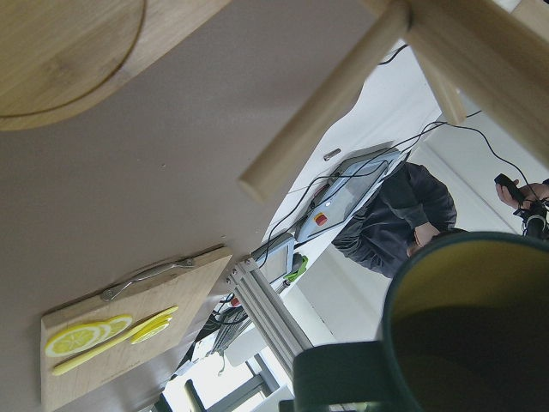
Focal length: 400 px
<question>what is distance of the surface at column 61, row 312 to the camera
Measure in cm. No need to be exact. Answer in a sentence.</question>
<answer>The distance from the camera to the surface at column 61, row 312 is 41 cm.</answer>
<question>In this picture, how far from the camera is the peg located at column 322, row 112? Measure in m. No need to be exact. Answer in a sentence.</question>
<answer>The peg located at column 322, row 112 has a depth from the camera of 0.11 m.</answer>
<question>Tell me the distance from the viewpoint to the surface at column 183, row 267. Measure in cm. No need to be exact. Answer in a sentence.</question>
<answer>The camera sees the surface at column 183, row 267 at a depth of 50 cm.</answer>
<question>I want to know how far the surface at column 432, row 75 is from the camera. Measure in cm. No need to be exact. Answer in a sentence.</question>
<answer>Along the camera's viewing axis, the surface at column 432, row 75 is 16 cm out.</answer>
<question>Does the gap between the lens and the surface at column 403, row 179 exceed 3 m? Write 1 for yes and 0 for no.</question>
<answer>0</answer>
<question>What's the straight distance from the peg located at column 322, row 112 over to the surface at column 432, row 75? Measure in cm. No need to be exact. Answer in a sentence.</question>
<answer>The distance of the peg located at column 322, row 112 from the surface at column 432, row 75 is about 8 cm.</answer>
